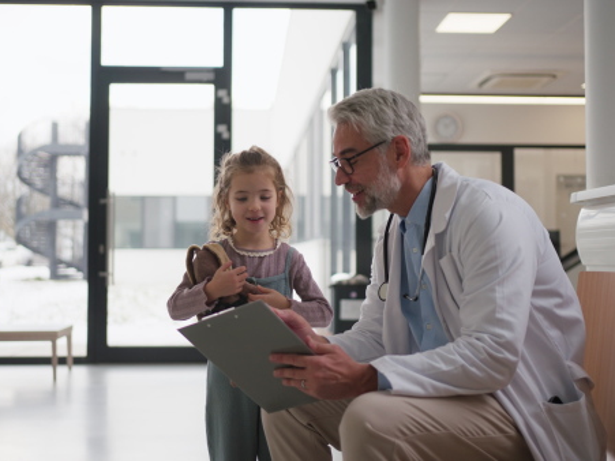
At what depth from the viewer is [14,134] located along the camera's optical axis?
6.26 m

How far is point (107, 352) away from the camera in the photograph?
620 centimetres

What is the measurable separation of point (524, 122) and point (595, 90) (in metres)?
7.14

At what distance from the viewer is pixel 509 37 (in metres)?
7.13

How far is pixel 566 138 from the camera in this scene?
32.3 ft

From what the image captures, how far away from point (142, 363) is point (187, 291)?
4.21 metres

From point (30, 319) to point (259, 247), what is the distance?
4.47m

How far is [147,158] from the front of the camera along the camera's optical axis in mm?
6359

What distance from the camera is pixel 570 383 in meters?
1.60

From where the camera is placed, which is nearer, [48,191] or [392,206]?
[392,206]

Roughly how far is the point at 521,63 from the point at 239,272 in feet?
22.2

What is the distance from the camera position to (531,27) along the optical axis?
22.3ft

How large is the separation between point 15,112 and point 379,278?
204 inches

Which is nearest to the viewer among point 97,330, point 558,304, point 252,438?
point 558,304

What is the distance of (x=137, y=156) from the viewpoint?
6341 mm

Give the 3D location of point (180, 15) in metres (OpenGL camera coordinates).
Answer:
(-1.07, 1.81, -6.47)

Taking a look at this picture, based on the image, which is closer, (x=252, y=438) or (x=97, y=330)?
(x=252, y=438)

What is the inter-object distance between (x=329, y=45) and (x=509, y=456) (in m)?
5.83

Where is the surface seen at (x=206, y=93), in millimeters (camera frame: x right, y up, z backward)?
(-841, 1142, -6397)

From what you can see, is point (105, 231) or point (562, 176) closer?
point (105, 231)

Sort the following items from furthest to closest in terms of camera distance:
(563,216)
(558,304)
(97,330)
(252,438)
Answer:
(563,216), (97,330), (252,438), (558,304)

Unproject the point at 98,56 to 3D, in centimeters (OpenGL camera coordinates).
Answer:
(-171, 143, -629)

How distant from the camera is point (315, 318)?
90.3 inches
